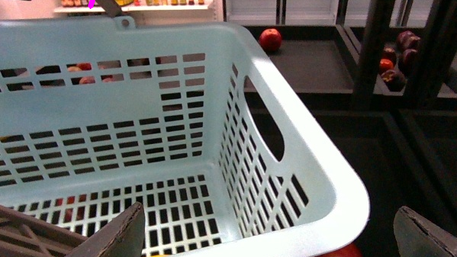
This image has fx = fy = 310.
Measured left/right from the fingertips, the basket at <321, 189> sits 3.8 centimetres to the right.
